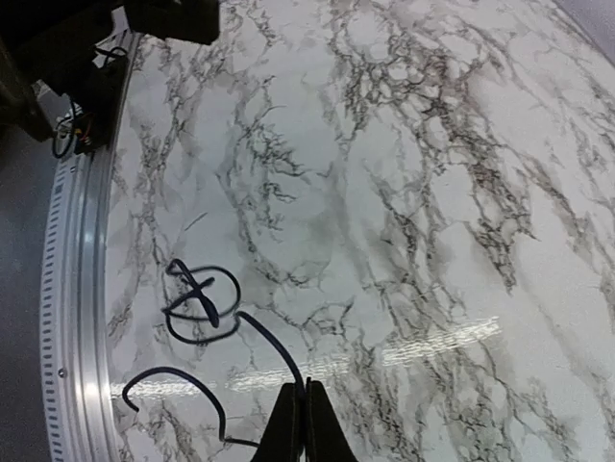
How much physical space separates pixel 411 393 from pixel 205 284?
19.8 cm

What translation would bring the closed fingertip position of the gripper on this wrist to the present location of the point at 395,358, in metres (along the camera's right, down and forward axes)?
(0.072, 0.048, 0.141)

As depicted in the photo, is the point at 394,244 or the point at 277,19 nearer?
the point at 394,244

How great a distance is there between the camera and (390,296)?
253mm

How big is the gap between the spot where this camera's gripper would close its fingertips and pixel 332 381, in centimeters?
16.1

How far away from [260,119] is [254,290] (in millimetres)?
182

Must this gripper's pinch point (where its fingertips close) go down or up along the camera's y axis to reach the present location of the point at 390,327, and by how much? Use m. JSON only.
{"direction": "down", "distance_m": 0.025}

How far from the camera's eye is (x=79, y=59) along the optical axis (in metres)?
0.335

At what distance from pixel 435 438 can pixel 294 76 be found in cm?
38.7

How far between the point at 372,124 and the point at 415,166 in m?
0.063

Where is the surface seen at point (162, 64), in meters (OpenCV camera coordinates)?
(-0.209, -0.251, 0.435)

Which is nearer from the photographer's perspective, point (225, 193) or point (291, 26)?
point (225, 193)

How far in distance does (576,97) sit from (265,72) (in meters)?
0.383

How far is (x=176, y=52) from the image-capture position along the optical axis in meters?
0.439

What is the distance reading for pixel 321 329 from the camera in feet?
0.837

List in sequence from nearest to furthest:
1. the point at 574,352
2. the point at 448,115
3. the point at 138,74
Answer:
the point at 574,352 → the point at 448,115 → the point at 138,74

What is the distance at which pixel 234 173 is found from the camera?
0.325m

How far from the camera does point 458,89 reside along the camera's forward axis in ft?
1.013

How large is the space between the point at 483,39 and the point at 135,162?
0.465 metres

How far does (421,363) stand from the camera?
0.751 ft

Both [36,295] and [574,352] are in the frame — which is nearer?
[574,352]

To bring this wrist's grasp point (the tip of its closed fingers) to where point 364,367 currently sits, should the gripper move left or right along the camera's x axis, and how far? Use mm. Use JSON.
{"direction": "right", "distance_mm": 49}

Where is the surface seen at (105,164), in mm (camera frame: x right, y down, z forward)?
(-258, -85, 383)

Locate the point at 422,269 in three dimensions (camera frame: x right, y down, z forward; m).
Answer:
(0.099, 0.034, 0.255)

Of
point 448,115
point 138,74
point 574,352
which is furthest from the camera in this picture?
point 138,74

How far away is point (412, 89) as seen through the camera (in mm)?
320

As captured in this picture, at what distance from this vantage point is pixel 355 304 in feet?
0.841
